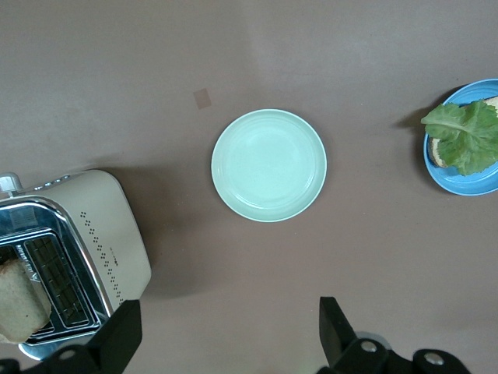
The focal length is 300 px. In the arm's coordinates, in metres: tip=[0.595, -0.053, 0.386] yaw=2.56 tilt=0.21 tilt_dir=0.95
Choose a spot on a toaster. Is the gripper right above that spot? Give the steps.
Toaster: pixel (78, 249)
Where the gripper would land: (247, 160)
Gap right in the image ≈ -0.219 m
Gap up in the image ≈ -0.078 m
Image right, in the arm's axes = (cos(yaw), sin(yaw)) = (cos(2.56), sin(2.56)) = (-0.836, 0.549)
Image up, in the arm's axes = (-sin(yaw), cos(yaw)) = (-0.549, -0.836)
Move = gap right × image right + gap up × image up = -0.219 × (-0.836, 0.549) + (-0.078) × (-0.549, -0.836) = (0.226, -0.055) m
Target = tip + move = (0.595, -0.053) + (0.226, -0.055) = (0.821, -0.108) m
Length of the move = √(0.226² + (-0.055)²) = 0.233 m
Lined up (within 0.02 m)? 0.233 ≥ 0.02, so no
